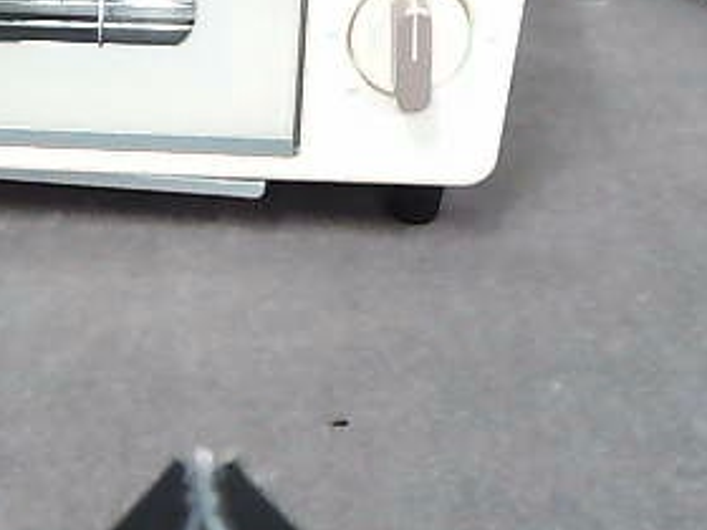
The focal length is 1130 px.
Q: Looking at this photo, what's the depth of point column 516, row 124? No need to be exact.
A: About 48 centimeters.
Q: Which of these two is further from the camera: point column 677, row 3, point column 703, row 243?
A: Point column 677, row 3.
Q: What's the z-distance of point column 364, row 99 from the camera? No need to be exact.
A: About 36 centimeters.
Q: Estimate the camera's range to point column 321, row 23. No need to be exact.
A: About 34 centimeters.
Q: How long would a straight line from point column 357, row 321 to point column 660, row 31 be? No need to be exact.
A: About 29 centimeters.
Q: What distance separates point column 357, row 321 from the camera? No need to be exact.
A: About 36 centimeters.
